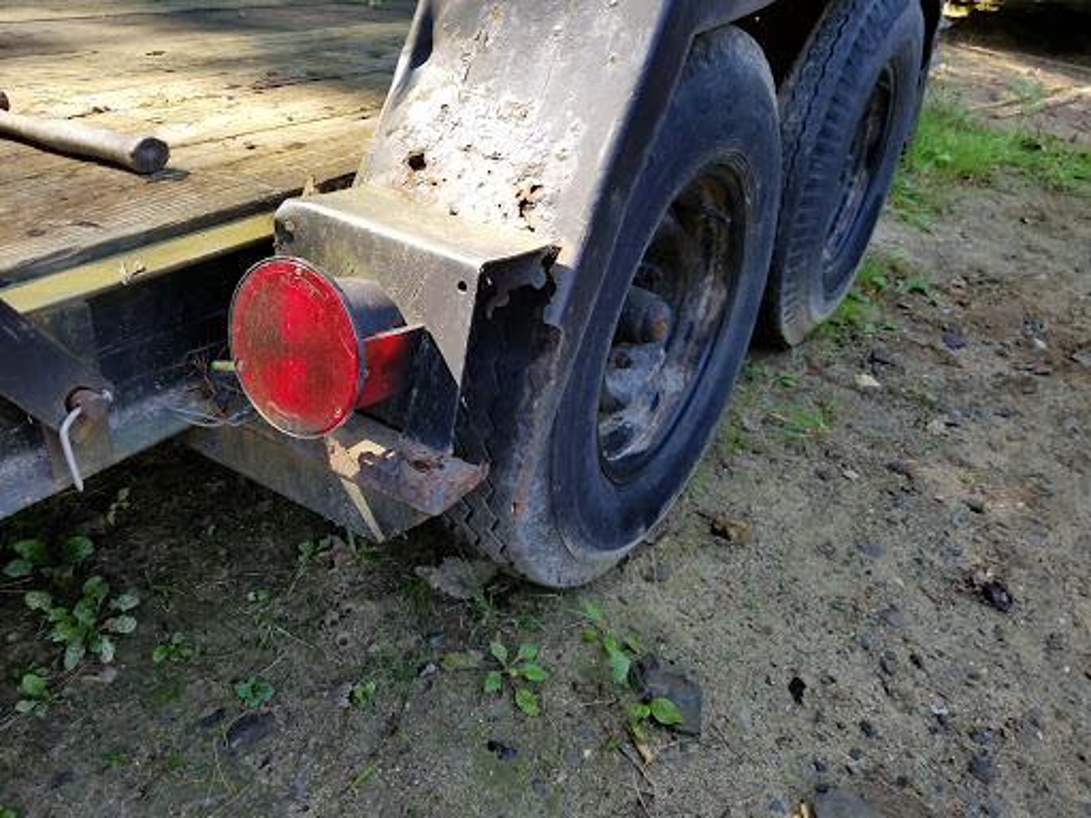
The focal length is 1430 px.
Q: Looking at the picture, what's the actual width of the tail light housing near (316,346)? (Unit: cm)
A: about 12.1 centimeters
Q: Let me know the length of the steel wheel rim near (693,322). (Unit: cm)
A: about 35.8 centimeters
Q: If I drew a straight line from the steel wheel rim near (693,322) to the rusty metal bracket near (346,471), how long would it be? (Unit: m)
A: about 0.565 meters
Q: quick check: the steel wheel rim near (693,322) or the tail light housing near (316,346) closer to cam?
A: the tail light housing
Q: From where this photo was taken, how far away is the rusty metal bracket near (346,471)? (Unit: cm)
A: about 113.1 centimeters
